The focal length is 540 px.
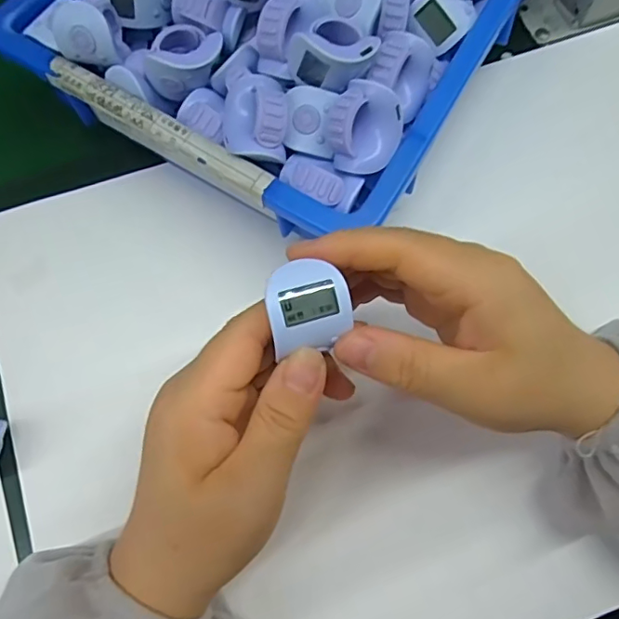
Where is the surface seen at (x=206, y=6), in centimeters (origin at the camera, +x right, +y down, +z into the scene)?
(-5.2, -15.3, 27.5)

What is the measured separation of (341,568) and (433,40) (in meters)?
0.277

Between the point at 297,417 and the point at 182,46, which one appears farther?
the point at 182,46

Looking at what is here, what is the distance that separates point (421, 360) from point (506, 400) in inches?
1.44

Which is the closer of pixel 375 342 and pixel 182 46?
pixel 375 342

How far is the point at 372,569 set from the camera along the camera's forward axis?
0.884 ft

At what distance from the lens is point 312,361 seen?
0.199 metres

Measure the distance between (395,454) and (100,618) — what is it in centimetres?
15.1

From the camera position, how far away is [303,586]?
0.866ft

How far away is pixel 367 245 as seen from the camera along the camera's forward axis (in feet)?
0.655

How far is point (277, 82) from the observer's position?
10.71 inches

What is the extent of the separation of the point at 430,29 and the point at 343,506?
25.4 centimetres

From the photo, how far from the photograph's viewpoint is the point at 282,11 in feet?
0.839

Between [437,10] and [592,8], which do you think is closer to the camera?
[437,10]

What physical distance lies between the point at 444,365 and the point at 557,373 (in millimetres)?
45

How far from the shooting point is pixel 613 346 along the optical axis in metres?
0.232

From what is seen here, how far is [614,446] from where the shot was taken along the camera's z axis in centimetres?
22.0

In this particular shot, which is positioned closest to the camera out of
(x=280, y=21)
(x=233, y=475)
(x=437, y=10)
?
(x=233, y=475)

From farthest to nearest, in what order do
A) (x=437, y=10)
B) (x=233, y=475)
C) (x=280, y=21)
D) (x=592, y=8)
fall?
(x=592, y=8)
(x=437, y=10)
(x=280, y=21)
(x=233, y=475)

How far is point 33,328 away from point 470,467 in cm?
24.8

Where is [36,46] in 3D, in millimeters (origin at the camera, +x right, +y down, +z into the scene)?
(-149, -144, 297)

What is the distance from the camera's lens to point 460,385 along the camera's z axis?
0.652 feet

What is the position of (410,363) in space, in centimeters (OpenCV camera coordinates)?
(3.6, 2.0, 19.7)
